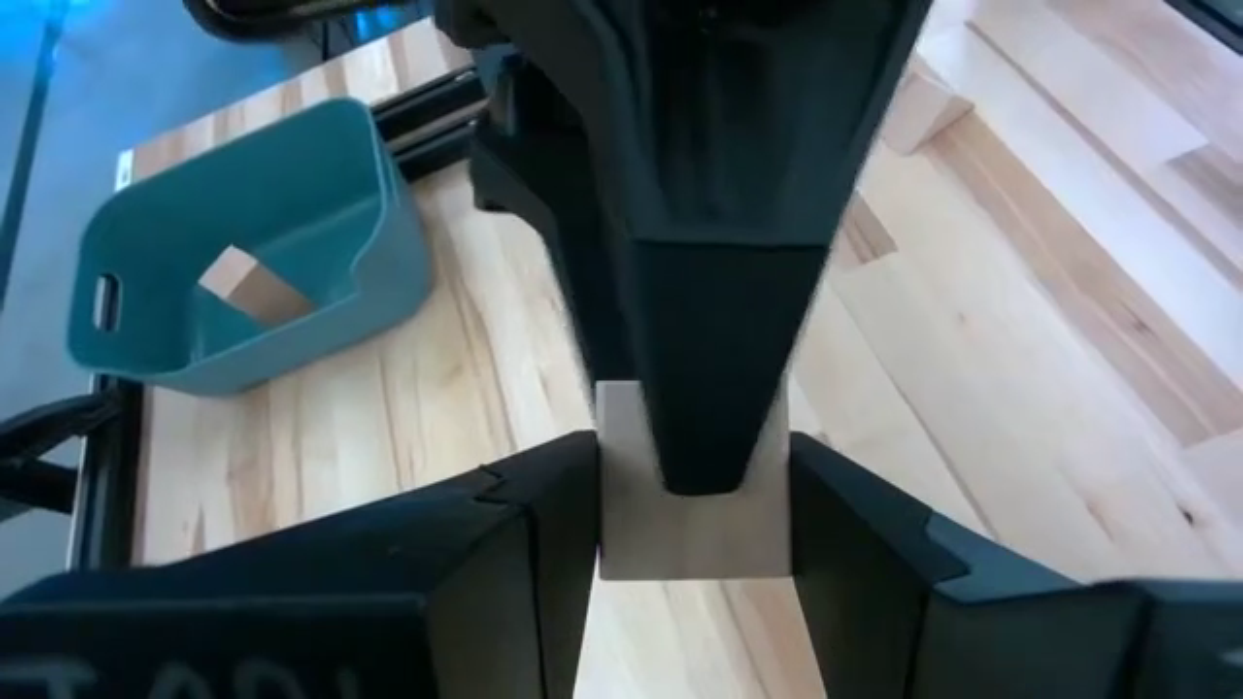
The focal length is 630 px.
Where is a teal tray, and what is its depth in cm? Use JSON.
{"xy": [296, 195], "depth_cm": 44.3}
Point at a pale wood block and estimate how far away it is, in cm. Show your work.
Pixel: (239, 280)
Endpoints: (244, 312), (271, 271)
Size in the image = √((271 - 244)² + (312 - 271)²) = 49 px
Real size ≈ 2.9 cm
Distance from the camera = focal length × real size / size in the image = 630 × 2.9 / 49 = 37.3 cm
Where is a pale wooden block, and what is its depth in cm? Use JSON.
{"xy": [925, 107], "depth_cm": 39.7}
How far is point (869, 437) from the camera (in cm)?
31.4
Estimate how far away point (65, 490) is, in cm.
41.6
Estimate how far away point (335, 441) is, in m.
0.383
